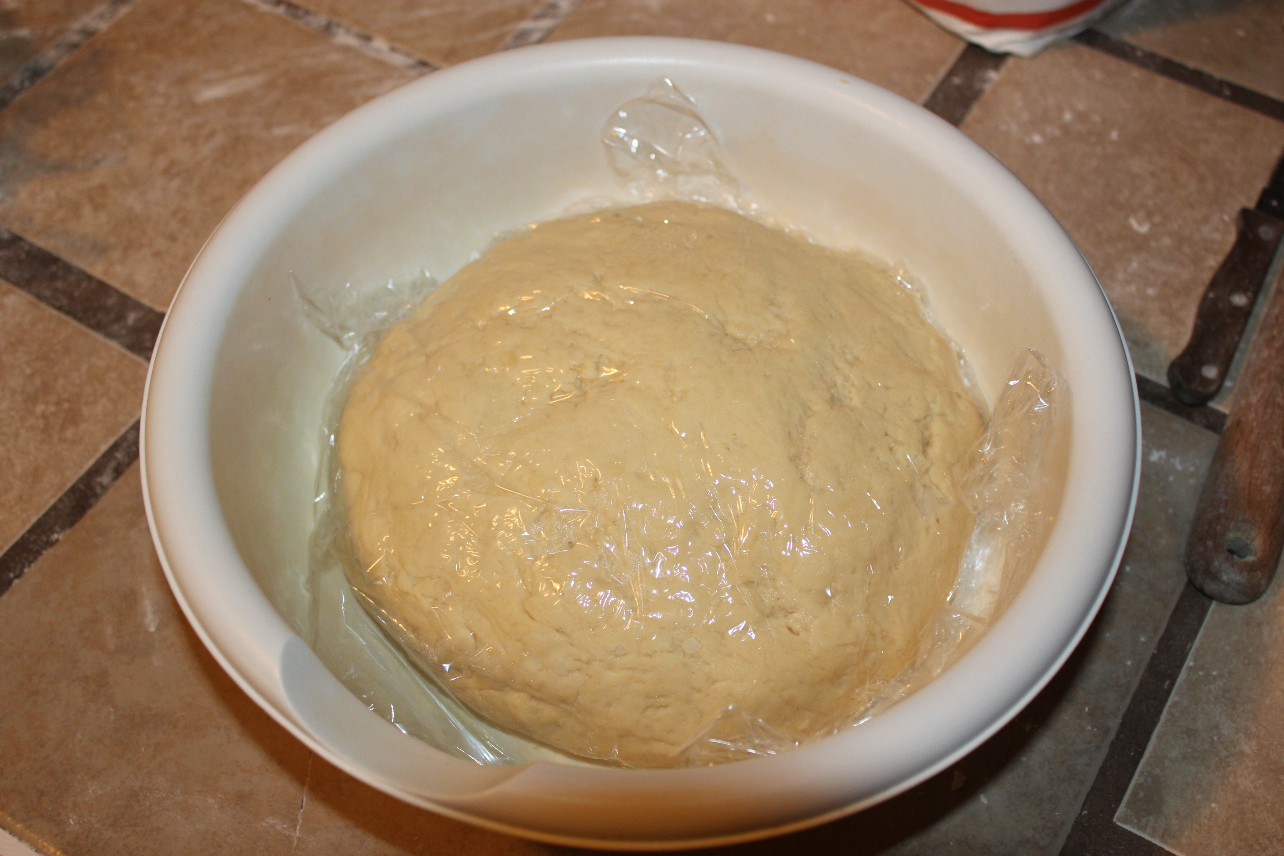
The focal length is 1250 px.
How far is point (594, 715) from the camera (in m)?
0.369
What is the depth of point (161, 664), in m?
0.438
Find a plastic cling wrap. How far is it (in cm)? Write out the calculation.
Position in the image: (659, 482)
Edge pixels: (320, 517), (1039, 451)
Span in the image = √((1039 - 320)² + (517 - 451)²) = 722 px
Actual span ≈ 22.0 cm
Distance = focal length × actual span / span in the image = 1250 × 22.0 / 722 = 38.1 cm
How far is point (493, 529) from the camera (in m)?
0.374
